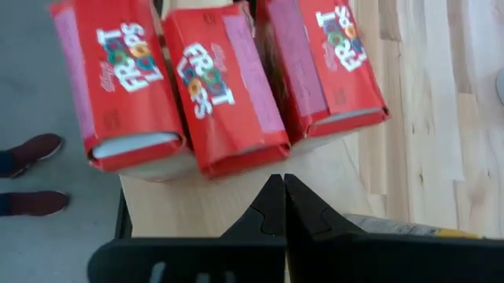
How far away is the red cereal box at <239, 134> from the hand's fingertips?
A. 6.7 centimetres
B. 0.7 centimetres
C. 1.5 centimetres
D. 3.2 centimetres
D
